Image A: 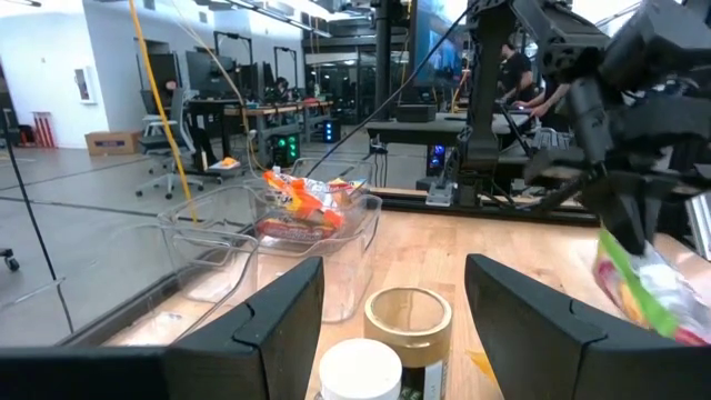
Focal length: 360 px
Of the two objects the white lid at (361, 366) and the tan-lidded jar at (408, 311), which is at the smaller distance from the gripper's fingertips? white lid
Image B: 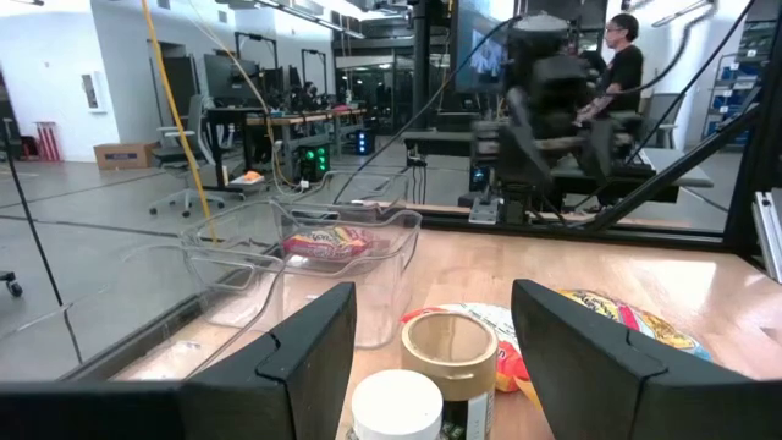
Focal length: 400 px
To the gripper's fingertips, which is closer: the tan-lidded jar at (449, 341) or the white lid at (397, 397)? white lid
